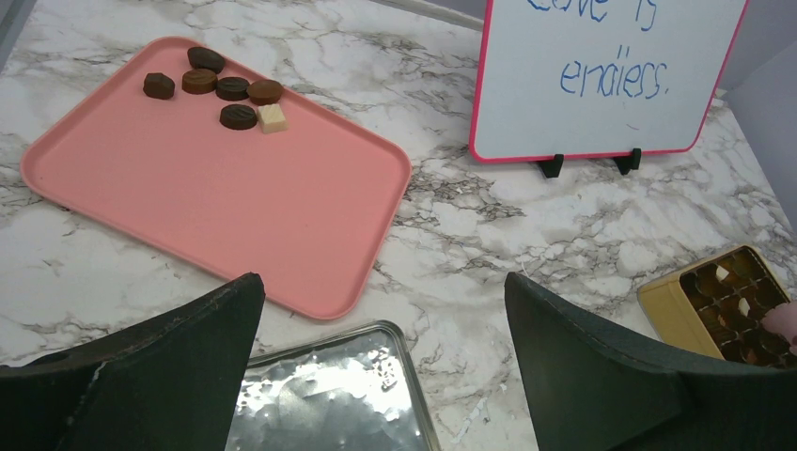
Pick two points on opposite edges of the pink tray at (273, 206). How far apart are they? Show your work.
Actual size ≈ 30.9 cm
Edge pixels: (82, 102), (383, 239)
Size in the image = √((383 − 82)² + (239 − 102)²) = 331 px
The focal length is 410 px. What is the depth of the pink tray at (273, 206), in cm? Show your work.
Depth = focal length × actual size / size in the image = 410 × 30.9 / 331 = 38.3 cm
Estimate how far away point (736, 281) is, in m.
0.507
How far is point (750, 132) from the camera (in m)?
0.793
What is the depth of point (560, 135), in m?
0.520
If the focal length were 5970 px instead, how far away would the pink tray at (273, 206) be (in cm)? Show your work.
Depth = focal length × actual size / size in the image = 5970 × 30.9 / 331 = 557.3 cm
